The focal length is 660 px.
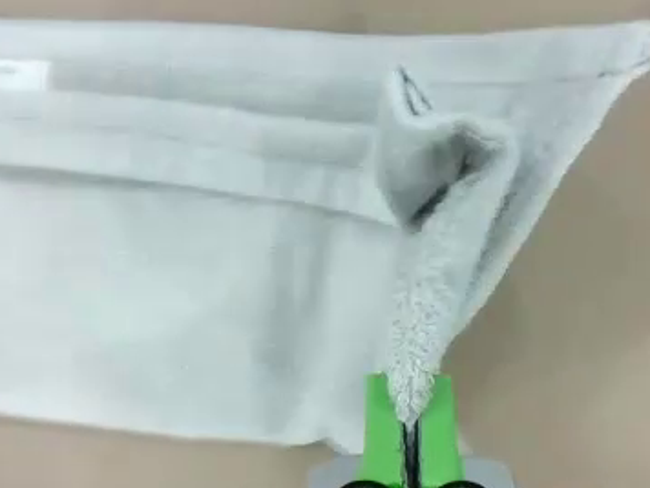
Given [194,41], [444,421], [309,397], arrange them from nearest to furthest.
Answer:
1. [444,421]
2. [194,41]
3. [309,397]

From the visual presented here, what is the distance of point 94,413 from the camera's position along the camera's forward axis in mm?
277

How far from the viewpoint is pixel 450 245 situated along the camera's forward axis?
13.0cm

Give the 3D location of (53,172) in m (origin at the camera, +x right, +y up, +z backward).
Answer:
(-0.114, 0.029, -0.262)

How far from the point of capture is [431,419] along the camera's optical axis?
0.412 ft

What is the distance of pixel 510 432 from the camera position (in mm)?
289

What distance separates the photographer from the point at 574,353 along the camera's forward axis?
285mm

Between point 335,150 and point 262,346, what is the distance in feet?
0.283

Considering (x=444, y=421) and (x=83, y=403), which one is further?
(x=83, y=403)

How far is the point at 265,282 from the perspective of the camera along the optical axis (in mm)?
272

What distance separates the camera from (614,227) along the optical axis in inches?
10.93

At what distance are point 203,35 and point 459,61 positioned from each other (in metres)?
0.104

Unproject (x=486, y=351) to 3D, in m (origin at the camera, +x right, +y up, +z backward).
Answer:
(0.070, -0.047, -0.282)

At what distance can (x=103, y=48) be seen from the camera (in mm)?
255

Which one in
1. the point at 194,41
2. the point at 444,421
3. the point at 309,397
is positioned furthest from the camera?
the point at 309,397

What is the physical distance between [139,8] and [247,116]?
0.065m

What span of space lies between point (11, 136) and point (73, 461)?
0.479 ft

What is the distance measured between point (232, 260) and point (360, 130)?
74 millimetres

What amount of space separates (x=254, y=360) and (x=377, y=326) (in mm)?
54

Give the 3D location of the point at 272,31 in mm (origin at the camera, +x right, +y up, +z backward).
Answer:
(-22, 85, -258)

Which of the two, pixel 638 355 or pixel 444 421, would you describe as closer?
pixel 444 421

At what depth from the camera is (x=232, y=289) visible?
0.272m

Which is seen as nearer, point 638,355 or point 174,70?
point 174,70
